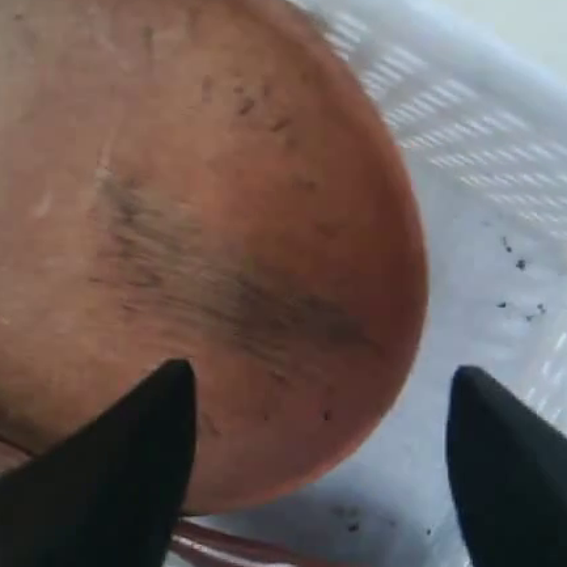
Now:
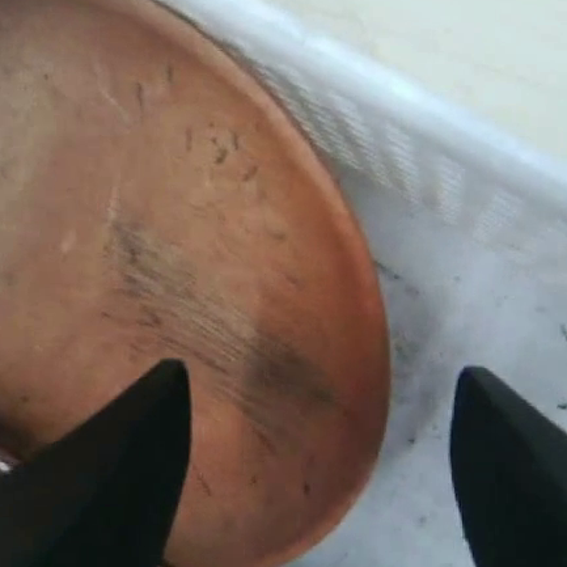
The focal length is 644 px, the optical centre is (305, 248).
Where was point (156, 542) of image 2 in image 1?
on the gripper
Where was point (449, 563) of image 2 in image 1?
hidden
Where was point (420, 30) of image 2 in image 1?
out of view
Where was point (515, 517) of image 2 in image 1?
on the gripper
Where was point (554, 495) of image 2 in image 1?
on the gripper
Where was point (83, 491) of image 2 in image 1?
on the gripper
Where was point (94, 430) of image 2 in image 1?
on the gripper
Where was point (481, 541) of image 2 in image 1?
on the gripper
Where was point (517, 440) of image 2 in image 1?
on the gripper
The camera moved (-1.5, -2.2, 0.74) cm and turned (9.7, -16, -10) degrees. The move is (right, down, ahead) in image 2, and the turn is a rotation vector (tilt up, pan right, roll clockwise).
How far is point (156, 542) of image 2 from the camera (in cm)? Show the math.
In image 1: it moves with the camera, so can't triangulate
Depth by eye ≈ 10.0 cm
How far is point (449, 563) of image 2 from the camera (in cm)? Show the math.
In image 1: hidden, so can't triangulate
Depth by eye ≈ 16.8 cm
